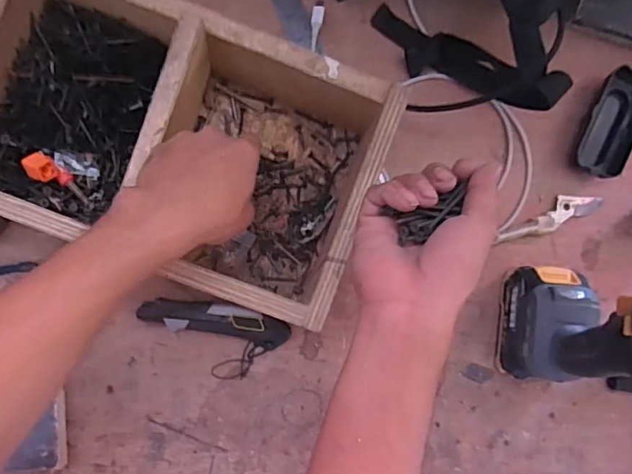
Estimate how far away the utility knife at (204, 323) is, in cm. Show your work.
Edge pixels: (142, 304), (290, 335)
Physical span parallel to the image plane ≈ 15.4 cm
Apparent span = √((290 − 142)² + (335 − 304)²) = 151 px
Focal length ≈ 510 px
Depth = focal length × physical span / apparent span = 510 × 15.4 / 151 = 52.0 cm
